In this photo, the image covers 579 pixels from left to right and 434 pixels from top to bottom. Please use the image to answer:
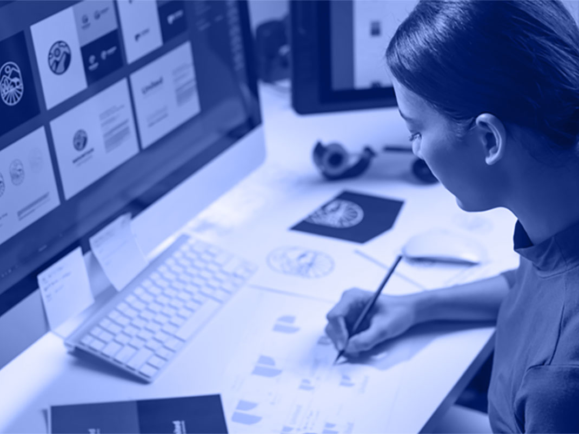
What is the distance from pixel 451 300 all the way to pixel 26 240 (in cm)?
55

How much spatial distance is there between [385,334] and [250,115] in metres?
0.47

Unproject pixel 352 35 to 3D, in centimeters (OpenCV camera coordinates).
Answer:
(11, -32, 147)

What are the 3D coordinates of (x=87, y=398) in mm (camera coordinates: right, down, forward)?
(-249, 224, 1034)

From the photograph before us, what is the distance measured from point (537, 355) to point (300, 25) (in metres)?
0.79

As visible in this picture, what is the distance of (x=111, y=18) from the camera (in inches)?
42.0

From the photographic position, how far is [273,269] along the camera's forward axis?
127 centimetres

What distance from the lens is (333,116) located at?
176 cm

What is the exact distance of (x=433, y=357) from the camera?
107 centimetres

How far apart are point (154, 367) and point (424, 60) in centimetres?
52

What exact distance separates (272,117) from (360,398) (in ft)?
2.88

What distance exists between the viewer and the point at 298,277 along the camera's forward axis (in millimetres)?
1247

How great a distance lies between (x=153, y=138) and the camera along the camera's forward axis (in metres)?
1.17

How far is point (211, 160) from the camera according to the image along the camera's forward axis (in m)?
1.29

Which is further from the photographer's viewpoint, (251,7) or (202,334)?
(251,7)

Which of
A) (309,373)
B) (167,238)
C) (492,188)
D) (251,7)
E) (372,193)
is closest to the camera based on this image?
(492,188)

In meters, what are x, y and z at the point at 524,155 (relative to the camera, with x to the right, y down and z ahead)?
(0.24, -0.06, 0.85)

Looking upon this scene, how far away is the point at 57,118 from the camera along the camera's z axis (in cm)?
101

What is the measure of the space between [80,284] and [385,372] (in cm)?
41

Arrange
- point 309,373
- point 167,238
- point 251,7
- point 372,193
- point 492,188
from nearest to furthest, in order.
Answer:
point 492,188, point 309,373, point 167,238, point 372,193, point 251,7

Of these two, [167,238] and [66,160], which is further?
[167,238]

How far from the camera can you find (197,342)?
3.68ft

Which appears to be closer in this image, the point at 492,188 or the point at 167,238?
the point at 492,188
